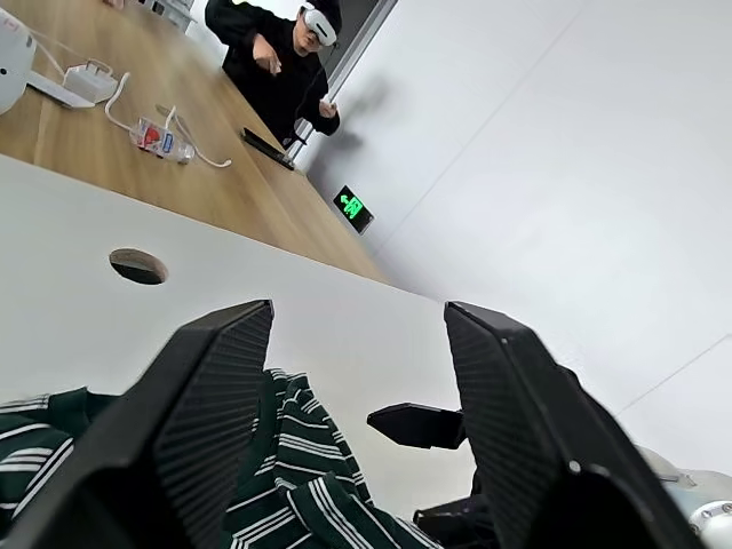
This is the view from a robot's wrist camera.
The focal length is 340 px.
[request] Say the depth of the point at (58, 73). (Unit: centimetres) Use a full sentence.
[reply] The depth of the point at (58, 73) is 48.1 cm.
[request] Tell me how far into the scene the point at (225, 498) sits, measured from the camera. (Unit: centimetres) Use a full sentence.
[reply] From the lens, the point at (225, 498) is about 7.3 cm away.
[request] What is the direct line distance between the long wooden table at (229, 196) and the point at (58, 73) (centimetres)? Use a full sentence.
[reply] The straight-line distance between the long wooden table at (229, 196) and the point at (58, 73) is 27.3 cm.
[request] How far into the scene is the long wooden table at (229, 196), counting from the camera (centimetres)? Use a full sentence.
[reply] The estimated depth of the long wooden table at (229, 196) from the camera is 57.4 cm.
